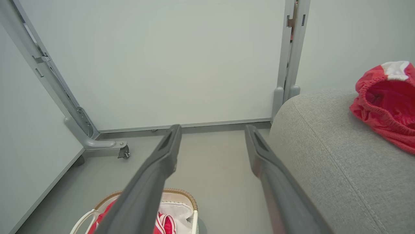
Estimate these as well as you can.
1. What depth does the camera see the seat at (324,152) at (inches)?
Approximately 10.8 inches
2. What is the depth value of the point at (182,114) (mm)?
Approximately 786 millimeters
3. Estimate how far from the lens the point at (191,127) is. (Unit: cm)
Approximately 91.7 centimeters
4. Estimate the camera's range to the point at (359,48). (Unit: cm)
Approximately 57.5 centimeters
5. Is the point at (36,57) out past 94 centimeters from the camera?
No
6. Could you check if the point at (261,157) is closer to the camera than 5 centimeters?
No
